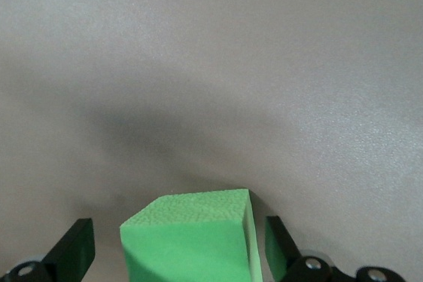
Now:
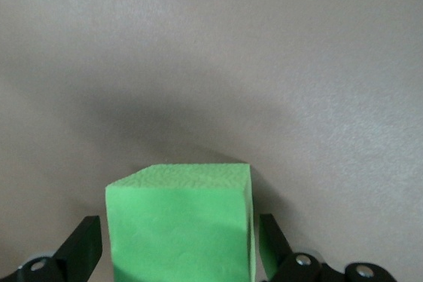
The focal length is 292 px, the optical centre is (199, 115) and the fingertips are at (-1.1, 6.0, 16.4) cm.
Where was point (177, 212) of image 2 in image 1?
[185, 245]
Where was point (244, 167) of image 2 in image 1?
[243, 194]
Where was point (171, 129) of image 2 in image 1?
[173, 152]
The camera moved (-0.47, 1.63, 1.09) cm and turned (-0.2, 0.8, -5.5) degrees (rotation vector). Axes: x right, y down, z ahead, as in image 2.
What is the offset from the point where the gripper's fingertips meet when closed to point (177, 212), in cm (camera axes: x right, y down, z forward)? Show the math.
In image 1: (185, 245)
Lens distortion: small
Without the rotation = (185, 245) rotated by (0.2, -0.8, 5.5) degrees = (169, 242)
Shift in y = 242 - 212 = 30 px
Pixels from centre = 242 - 115 = 127 px
Depth = (focal length * move down - pixels from centre * move ahead) / shift = (292 * 1.63 - 127 * 1.09) / 30 = (475.96 - 138.43) / 30 = 337.53 / 30 = 11.3 cm
Right of the camera = (x - centre x) * depth / focal length = (177 - 199) * 11.3 / 292 = -0.9 cm
Down from the camera = (y - centre y) * depth / focal length = (212 - 115) * 11.3 / 292 = 3.8 cm
From the fingertips = (right, down, depth) - fingertips = (-0.9, 3.8, 11.3) - (-1.1, 6.0, 16.4) = (0.2, -2.2, -5.1) cm
Between the fingers? no
